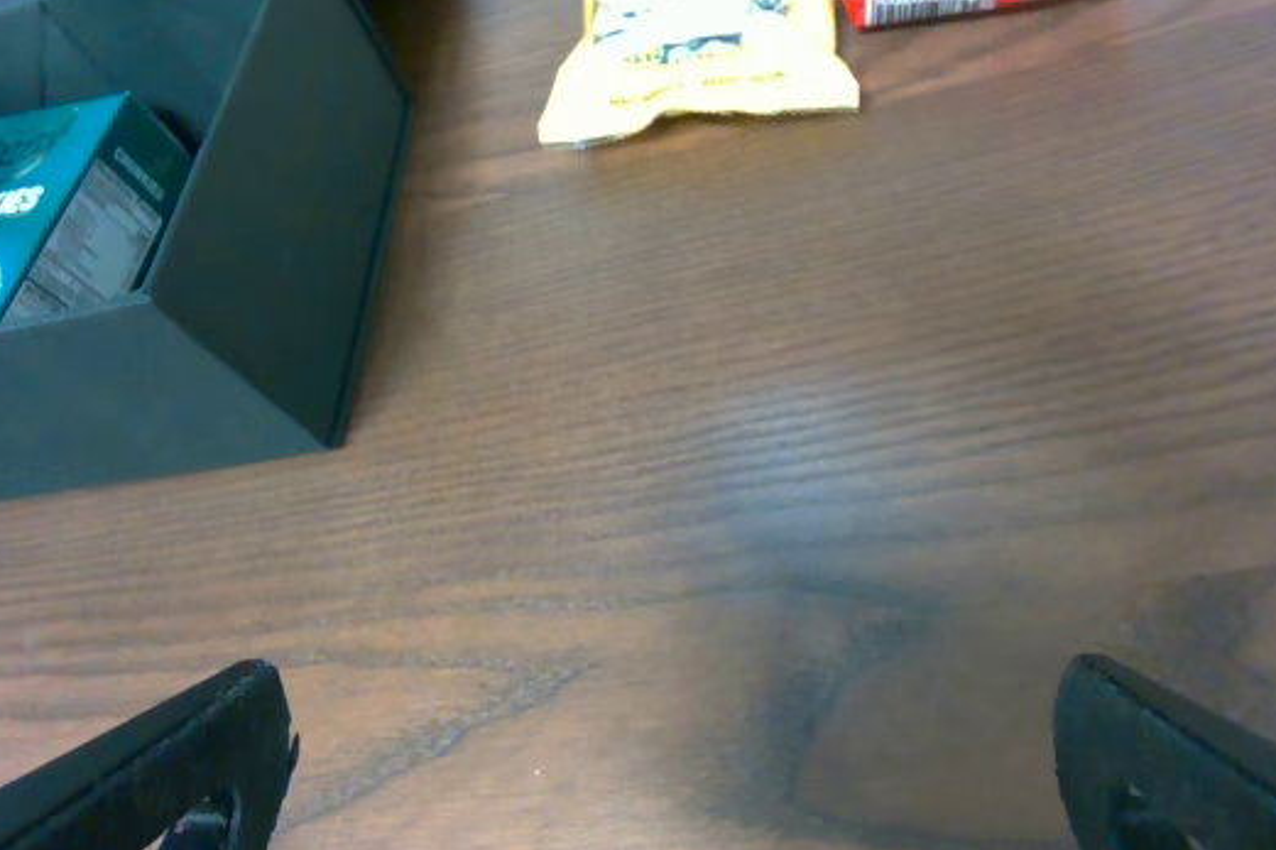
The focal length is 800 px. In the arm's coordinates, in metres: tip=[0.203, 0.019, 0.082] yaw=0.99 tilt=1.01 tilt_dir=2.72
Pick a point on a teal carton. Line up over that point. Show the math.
Teal carton: at (25, 246)
Where the gripper would land: (768, 815)
Gap right in the image ~ -0.247 m
Gap up in the image ~ 0.185 m
Image right, in the arm's axes = (cos(yaw), sin(yaw)) = (cos(0.99), sin(0.99)) = (0.549, 0.836)
Image up, in the arm's axes = (-sin(yaw), cos(yaw)) = (-0.836, 0.549)
Move = gap right * image right + gap up * image up = -0.247 * (0.549, 0.836) + 0.185 * (-0.836, 0.549) = (-0.290, -0.105) m
Target = tip + move = (0.203, 0.019) + (-0.290, -0.105) = (-0.087, -0.086) m
Length of the move = sqrt((-0.290)**2 + (-0.105)**2) = 0.308 m
Lined up before moving (within 0.02 m)? 0.308 >= 0.02, so no
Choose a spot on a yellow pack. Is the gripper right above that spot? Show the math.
Yellow pack: at (684, 52)
Where the gripper would land: (768, 815)
Gap right in the image ~ -0.009 m
Gap up in the image ~ 0.238 m
Image right, in the arm's axes = (cos(yaw), sin(yaw)) = (cos(0.99), sin(0.99)) = (0.549, 0.836)
Image up, in the arm's axes = (-sin(yaw), cos(yaw)) = (-0.836, 0.549)
Move = gap right * image right + gap up * image up = -0.009 * (0.549, 0.836) + 0.238 * (-0.836, 0.549) = (-0.204, 0.123) m
Target = tip + move = (0.203, 0.019) + (-0.204, 0.123) = (-0.001, 0.142) m
Length of the move = sqrt((-0.204)**2 + 0.123**2) = 0.238 m
Lined up (within 0.02 m)? 0.238 >= 0.02, so no
